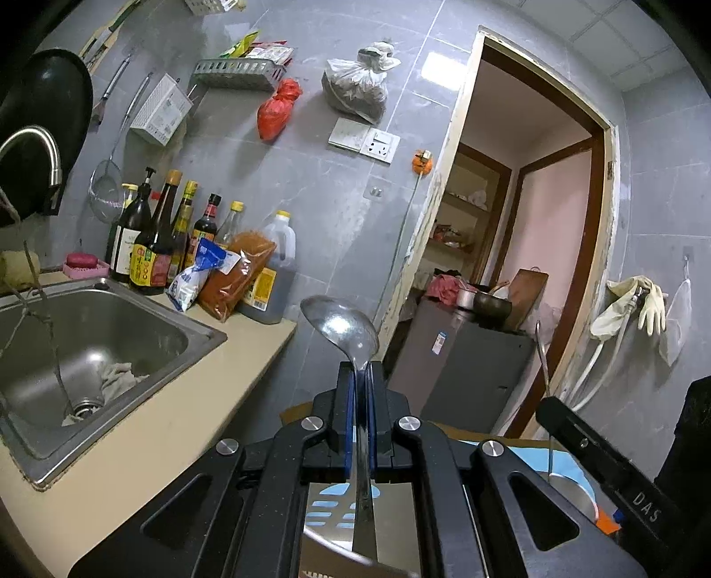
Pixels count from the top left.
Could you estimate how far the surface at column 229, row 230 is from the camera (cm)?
62
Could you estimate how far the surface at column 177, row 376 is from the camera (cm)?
28
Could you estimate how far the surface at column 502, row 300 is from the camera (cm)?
125
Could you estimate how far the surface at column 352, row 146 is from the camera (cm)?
62
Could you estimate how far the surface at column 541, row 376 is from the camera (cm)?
87
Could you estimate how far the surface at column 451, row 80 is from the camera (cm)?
60
